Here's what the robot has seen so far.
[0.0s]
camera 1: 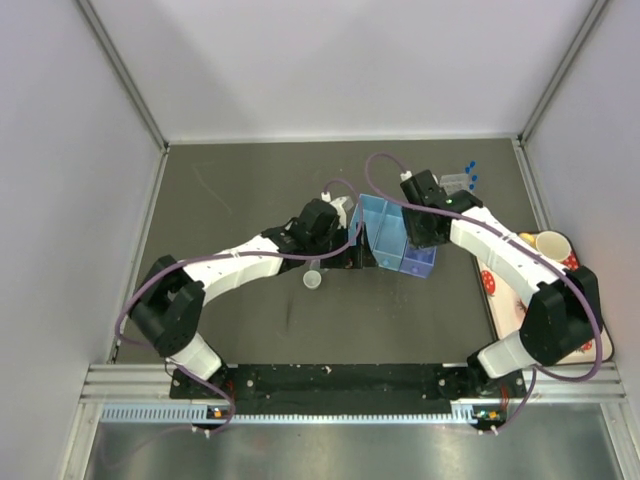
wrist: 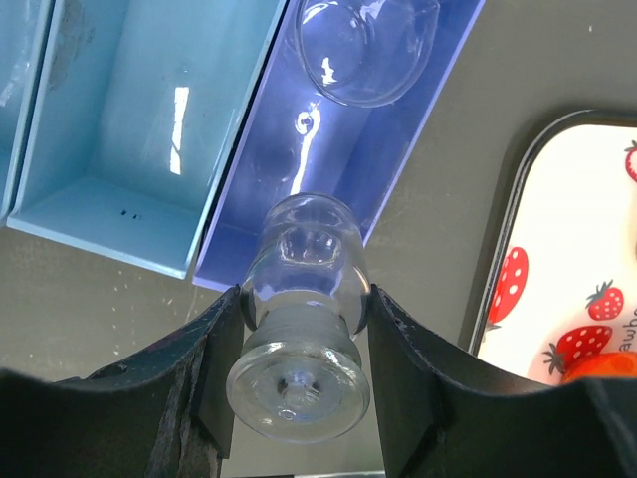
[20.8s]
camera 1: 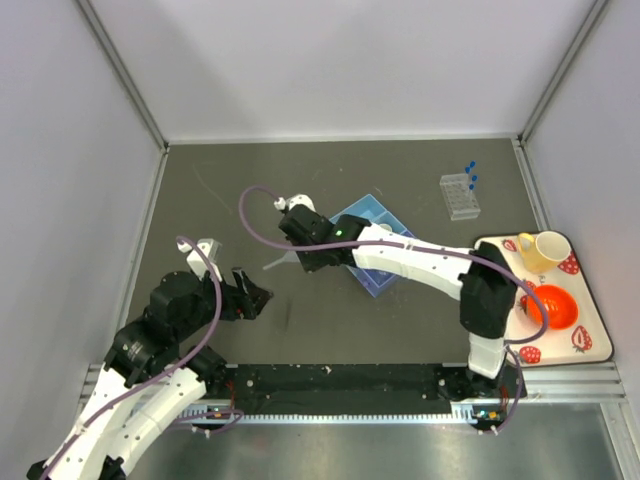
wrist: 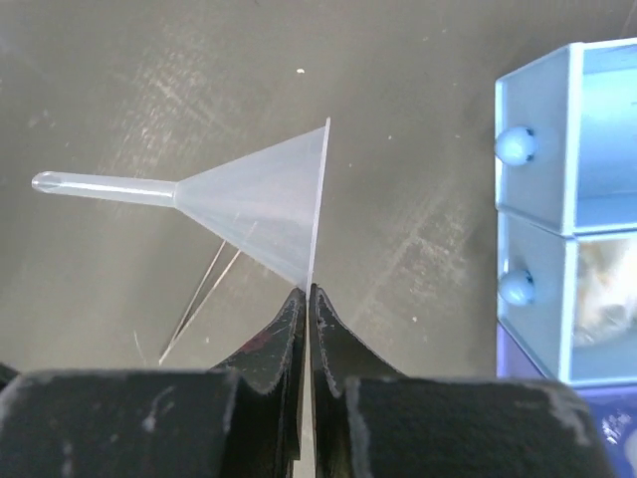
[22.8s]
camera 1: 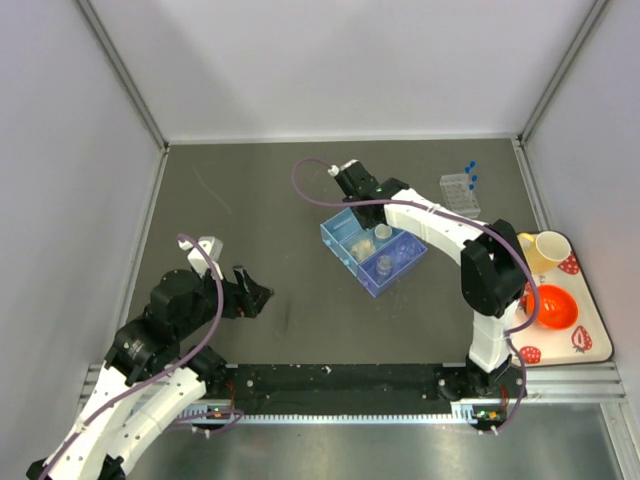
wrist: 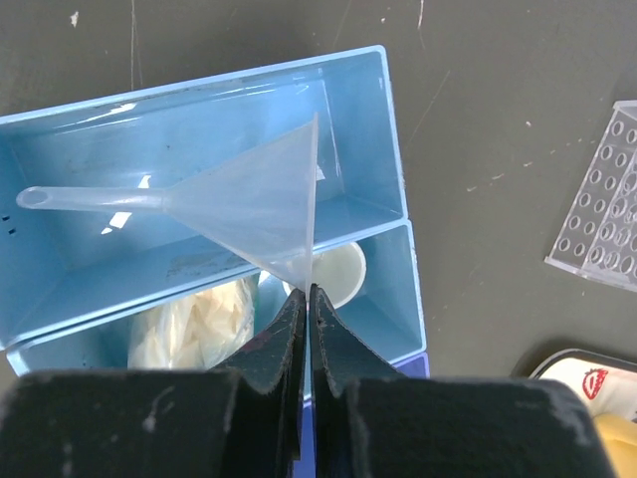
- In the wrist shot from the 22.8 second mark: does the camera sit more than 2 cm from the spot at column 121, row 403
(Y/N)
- Y
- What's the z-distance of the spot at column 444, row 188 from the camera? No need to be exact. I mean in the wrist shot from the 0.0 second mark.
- 27 cm
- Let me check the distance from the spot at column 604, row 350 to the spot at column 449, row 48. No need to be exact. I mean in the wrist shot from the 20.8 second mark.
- 18 cm
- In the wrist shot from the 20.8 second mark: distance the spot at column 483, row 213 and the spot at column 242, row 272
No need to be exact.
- 16 cm
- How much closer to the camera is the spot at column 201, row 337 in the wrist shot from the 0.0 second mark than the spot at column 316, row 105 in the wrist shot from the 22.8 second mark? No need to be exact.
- 12 cm
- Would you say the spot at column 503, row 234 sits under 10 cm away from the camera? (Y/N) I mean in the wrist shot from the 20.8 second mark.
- N
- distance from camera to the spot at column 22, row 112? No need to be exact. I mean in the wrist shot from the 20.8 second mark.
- 23 cm
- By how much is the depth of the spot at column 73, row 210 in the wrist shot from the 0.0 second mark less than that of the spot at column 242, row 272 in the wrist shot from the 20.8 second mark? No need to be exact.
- 7 cm
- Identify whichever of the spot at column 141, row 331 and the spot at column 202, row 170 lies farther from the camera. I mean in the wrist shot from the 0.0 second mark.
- the spot at column 141, row 331
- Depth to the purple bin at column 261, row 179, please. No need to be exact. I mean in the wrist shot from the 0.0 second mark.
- 24 cm
